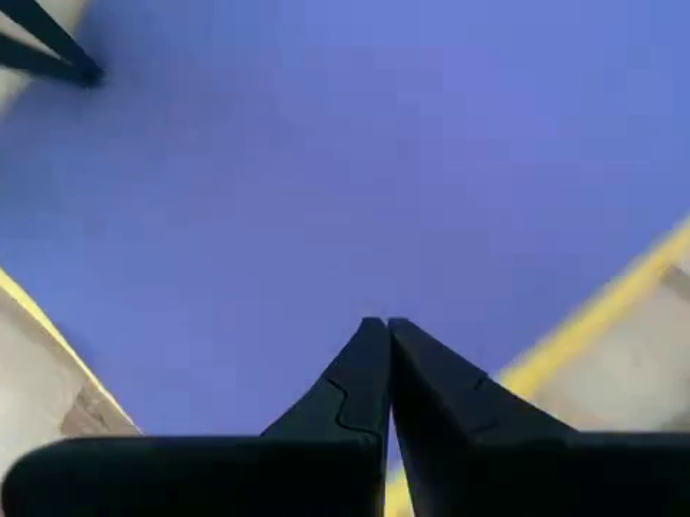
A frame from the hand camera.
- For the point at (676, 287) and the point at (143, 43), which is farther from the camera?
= point at (143, 43)
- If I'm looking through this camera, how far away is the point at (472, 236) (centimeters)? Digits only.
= 19
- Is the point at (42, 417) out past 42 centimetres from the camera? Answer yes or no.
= no
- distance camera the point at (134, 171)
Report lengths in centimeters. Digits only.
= 21
